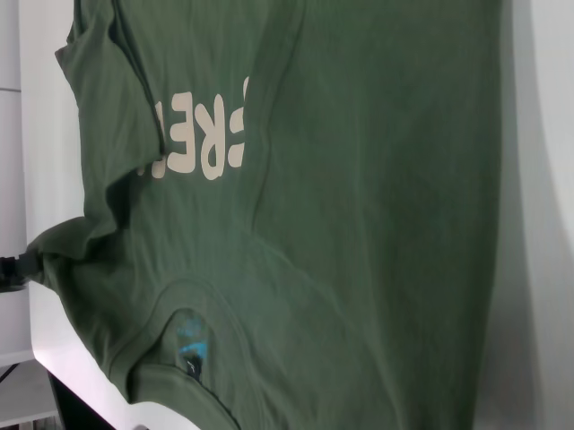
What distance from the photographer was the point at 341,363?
9.69 inches

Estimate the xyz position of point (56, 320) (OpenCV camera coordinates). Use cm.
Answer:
(-29.6, 13.0, 69.0)

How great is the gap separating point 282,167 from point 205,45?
11.6cm

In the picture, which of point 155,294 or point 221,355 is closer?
point 221,355

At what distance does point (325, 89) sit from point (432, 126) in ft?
0.219

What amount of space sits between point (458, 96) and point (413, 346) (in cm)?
9.0

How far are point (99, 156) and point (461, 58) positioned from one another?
0.385 meters

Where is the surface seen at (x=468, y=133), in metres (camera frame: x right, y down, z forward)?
(0.060, -0.028, 0.186)

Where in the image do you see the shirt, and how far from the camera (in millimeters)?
[359,179], 222 millimeters

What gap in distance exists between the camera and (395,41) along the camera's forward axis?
210 mm

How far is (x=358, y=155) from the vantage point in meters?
0.223

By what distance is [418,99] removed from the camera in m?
0.199

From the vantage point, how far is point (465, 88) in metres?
0.186

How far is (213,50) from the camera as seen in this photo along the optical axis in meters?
0.334

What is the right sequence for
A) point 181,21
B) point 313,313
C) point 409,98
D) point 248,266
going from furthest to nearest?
point 181,21, point 248,266, point 313,313, point 409,98

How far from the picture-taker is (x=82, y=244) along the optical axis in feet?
1.627

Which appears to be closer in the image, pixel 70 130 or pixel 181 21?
pixel 181 21

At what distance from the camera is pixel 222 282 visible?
1.093ft
